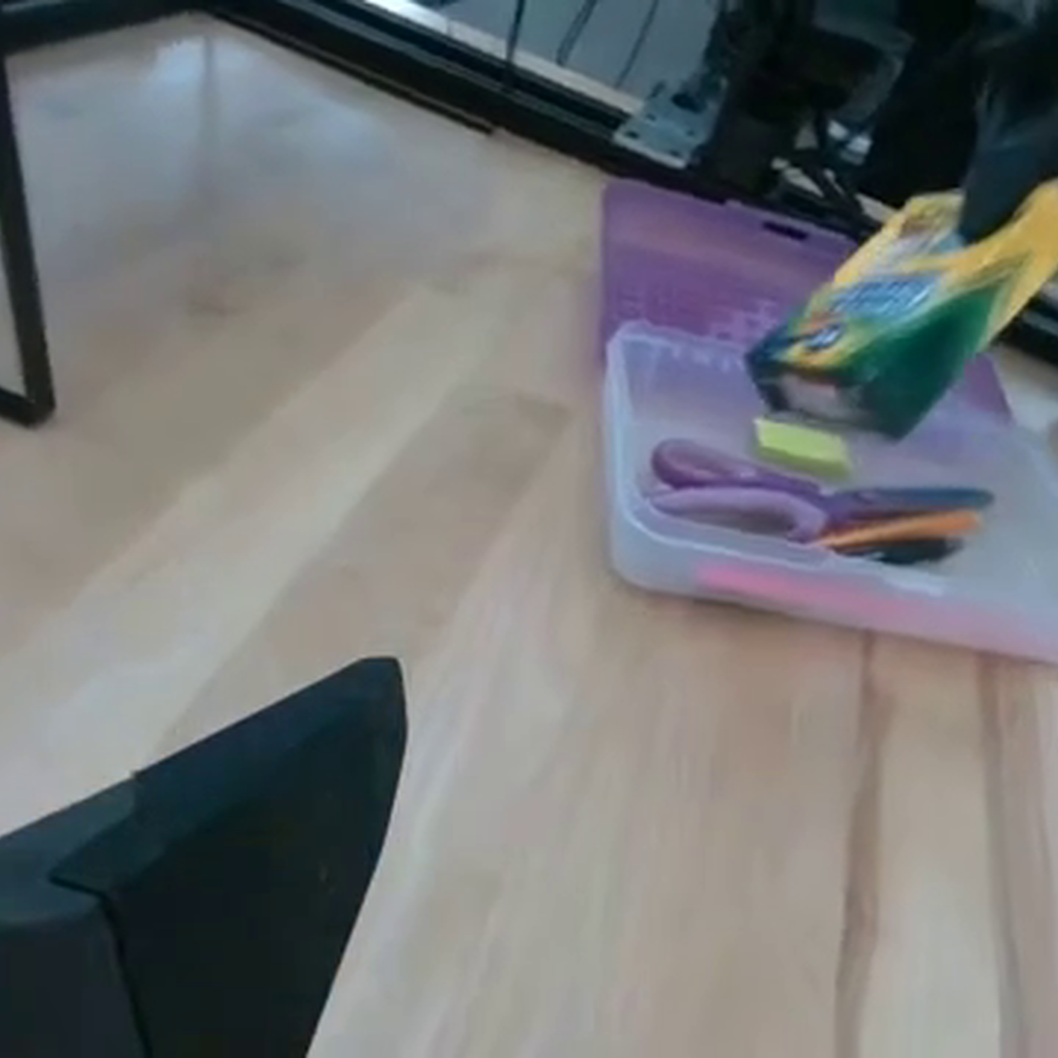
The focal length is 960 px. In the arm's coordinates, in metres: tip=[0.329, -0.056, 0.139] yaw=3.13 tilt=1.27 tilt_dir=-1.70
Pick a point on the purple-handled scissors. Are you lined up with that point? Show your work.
Purple-handled scissors: at (742, 489)
Going straight down, the gripper lands: below the picture
Offset right in the picture ≈ 0.069 m
Offset up in the picture ≈ 0.233 m
Picture right, in the arm's axes = (cos(yaw), sin(yaw)) = (cos(3.13), sin(3.13)) = (-1.000, 0.012)
Picture up, in the arm's axes = (-sin(yaw), cos(yaw)) = (-0.012, -1.000)
Move = offset right · picture right + offset up · picture up = 0.069 · (-1.000, 0.012) + 0.233 · (-0.012, -1.000) = (-0.072, -0.232) m
Goal = tip + move = (0.329, -0.056) + (-0.072, -0.232) = (0.257, -0.288) m
Length of the move = √((-0.072)² + (-0.232)²) = 0.243 m
Lined up (within 0.02 m)? 0.243 ≥ 0.02, so no
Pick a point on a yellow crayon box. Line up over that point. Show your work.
Yellow crayon box: at (918, 304)
Going straight down, the gripper lands: below the picture
Offset right in the picture ≈ 0.090 m
Offset up in the picture ≈ 0.219 m
Picture right, in the arm's axes = (cos(yaw), sin(yaw)) = (cos(3.13), sin(3.13)) = (-1.000, 0.012)
Picture up, in the arm's axes = (-sin(yaw), cos(yaw)) = (-0.012, -1.000)
Move = offset right · picture right + offset up · picture up = 0.090 · (-1.000, 0.012) + 0.219 · (-0.012, -1.000) = (-0.093, -0.218) m
Goal = tip + move = (0.329, -0.056) + (-0.093, -0.218) = (0.236, -0.274) m
Length of the move = √((-0.093)² + (-0.218)²) = 0.237 m
Lined up before moving (within 0.02 m)? 0.237 ≥ 0.02, so no
